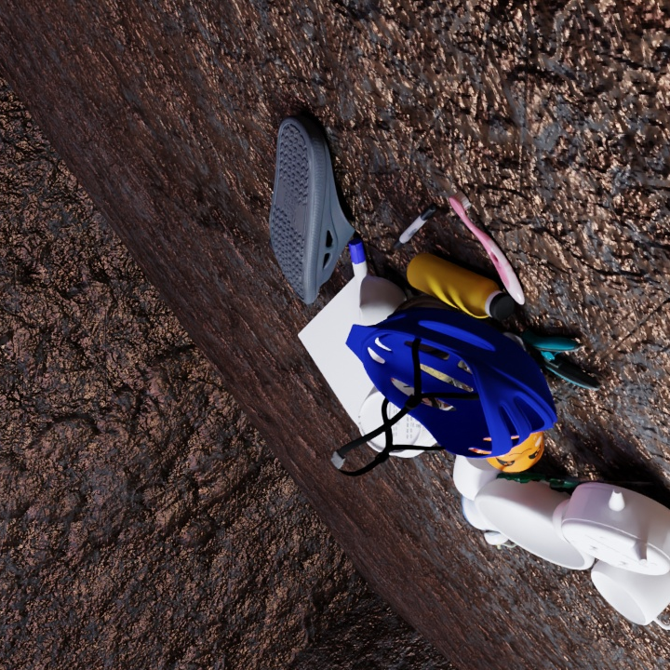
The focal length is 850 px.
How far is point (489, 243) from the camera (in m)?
0.848
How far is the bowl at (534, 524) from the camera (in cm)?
115.0
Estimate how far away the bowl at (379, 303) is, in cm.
112.1
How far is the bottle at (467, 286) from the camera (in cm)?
93.2
